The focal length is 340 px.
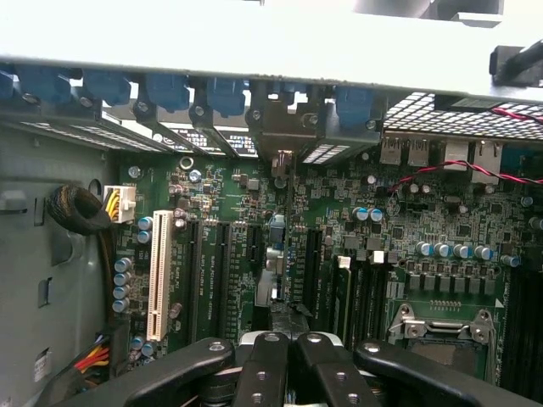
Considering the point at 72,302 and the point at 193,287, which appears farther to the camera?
the point at 193,287

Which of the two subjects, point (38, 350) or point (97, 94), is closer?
point (97, 94)

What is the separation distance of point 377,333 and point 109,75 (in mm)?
219

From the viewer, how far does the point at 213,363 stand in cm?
9.3

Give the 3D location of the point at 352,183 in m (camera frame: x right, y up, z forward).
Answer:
(0.056, 0.016, 0.229)

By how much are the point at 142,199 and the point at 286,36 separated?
18.1 cm

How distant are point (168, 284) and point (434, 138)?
0.196 m

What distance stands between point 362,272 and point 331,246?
28mm

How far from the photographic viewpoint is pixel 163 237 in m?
0.218

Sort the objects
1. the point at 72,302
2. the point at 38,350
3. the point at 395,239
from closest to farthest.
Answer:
the point at 38,350 → the point at 72,302 → the point at 395,239

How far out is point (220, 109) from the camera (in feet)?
0.367

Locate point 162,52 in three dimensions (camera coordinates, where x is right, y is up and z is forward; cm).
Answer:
(-2.5, 3.6, 7.7)

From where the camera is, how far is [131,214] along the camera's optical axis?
22.3cm

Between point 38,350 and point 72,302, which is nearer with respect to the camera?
point 38,350

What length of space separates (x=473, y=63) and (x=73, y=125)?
0.136m

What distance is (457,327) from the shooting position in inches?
9.02

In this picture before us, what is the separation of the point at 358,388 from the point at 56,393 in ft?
0.557

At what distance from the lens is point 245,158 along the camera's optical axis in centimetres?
22.5

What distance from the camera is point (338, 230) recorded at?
0.230m

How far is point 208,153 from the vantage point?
0.221 metres

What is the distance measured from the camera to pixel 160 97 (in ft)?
0.355

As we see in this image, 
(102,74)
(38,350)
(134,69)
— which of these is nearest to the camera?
(134,69)

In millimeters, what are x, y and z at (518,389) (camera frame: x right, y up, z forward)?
(174, -128, 233)
